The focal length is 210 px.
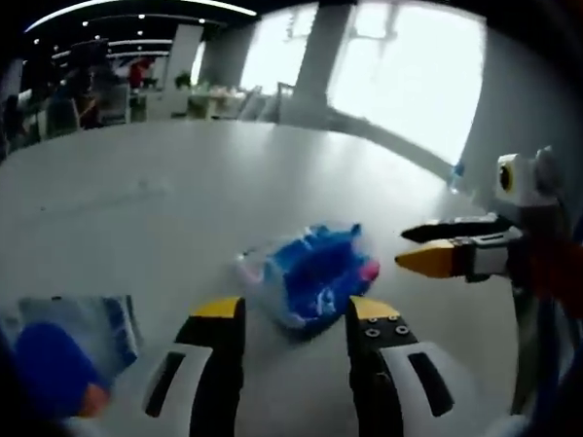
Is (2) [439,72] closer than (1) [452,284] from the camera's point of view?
No

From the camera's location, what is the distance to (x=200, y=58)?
3.643m

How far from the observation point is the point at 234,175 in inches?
14.21

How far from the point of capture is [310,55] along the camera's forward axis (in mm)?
2222

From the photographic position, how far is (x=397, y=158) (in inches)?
47.56

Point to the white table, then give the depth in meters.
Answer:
[168,207], 0.237 meters

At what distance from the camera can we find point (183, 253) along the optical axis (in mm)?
186

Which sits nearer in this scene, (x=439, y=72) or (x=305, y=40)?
(x=439, y=72)

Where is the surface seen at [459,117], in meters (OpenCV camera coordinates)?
(1.543, -0.910, 1.243)

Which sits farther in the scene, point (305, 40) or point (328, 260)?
point (305, 40)

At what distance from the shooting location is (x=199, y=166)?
357 mm

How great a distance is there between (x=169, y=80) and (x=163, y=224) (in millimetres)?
5324

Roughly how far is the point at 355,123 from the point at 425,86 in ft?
3.074

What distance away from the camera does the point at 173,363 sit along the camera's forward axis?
0.151 feet

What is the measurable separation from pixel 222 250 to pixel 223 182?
16.0 cm

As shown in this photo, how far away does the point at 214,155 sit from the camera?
427 mm

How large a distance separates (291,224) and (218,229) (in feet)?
0.319

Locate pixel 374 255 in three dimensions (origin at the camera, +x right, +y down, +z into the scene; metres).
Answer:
(0.112, 0.051, 0.263)
